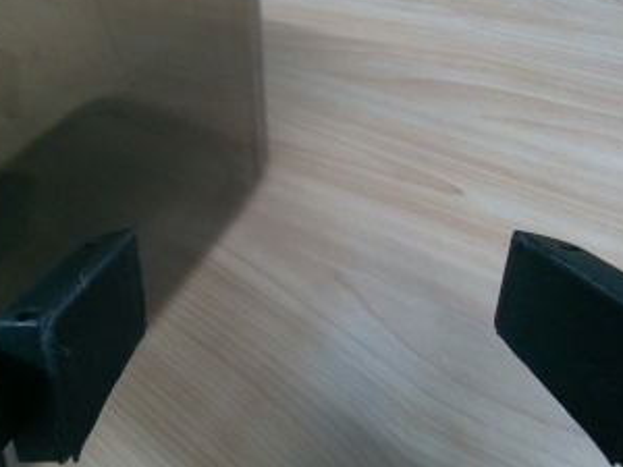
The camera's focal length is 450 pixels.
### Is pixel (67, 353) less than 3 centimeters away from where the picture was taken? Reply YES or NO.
NO.

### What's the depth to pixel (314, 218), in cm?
18.1 centimeters.

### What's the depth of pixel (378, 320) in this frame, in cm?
15.4 centimeters.

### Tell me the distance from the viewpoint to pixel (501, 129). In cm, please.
20.5 centimeters.

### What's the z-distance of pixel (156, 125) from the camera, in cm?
22.2 centimeters.

